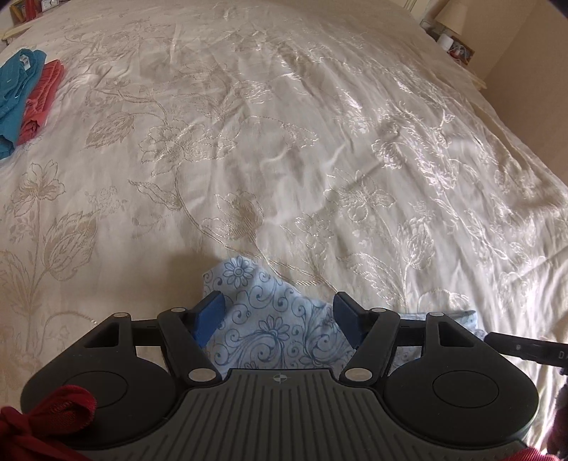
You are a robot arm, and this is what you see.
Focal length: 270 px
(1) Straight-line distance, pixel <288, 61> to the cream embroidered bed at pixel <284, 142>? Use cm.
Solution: About 21.9 cm, straight-line.
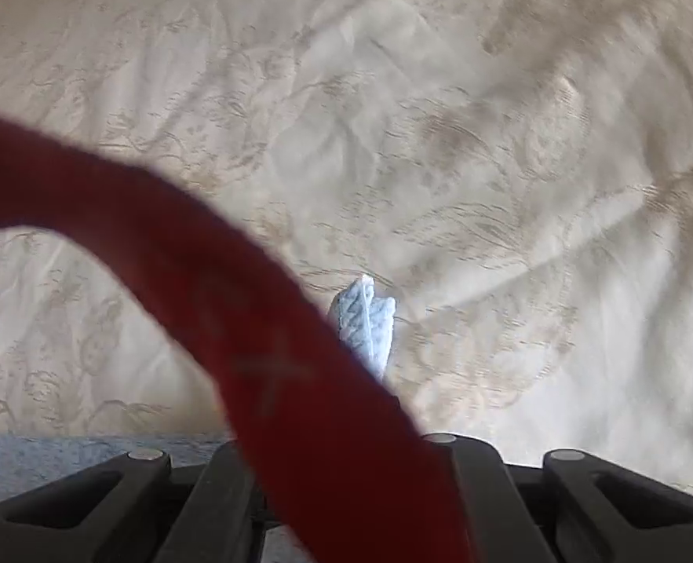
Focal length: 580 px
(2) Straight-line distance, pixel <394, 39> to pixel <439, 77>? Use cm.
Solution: About 6.5 cm, straight-line.
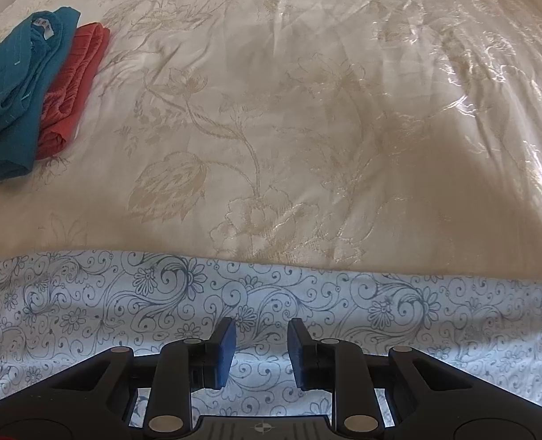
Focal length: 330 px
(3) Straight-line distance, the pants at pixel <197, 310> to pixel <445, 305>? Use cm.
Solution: About 16.1 cm, straight-line.
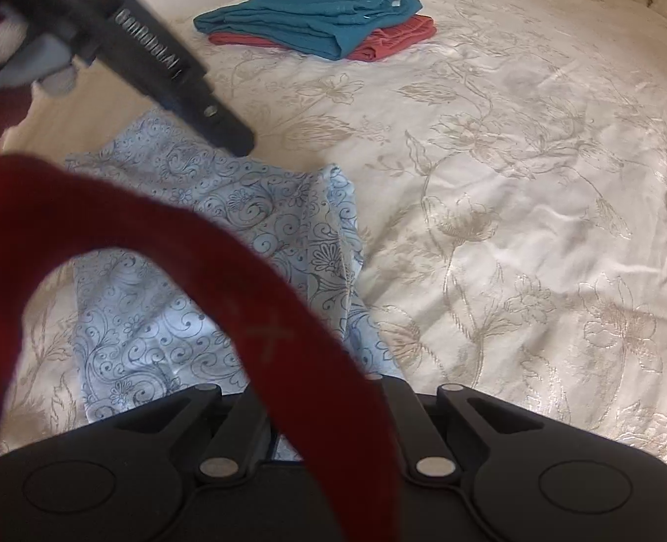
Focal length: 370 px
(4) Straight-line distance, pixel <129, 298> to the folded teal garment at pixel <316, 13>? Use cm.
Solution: About 41.4 cm, straight-line.
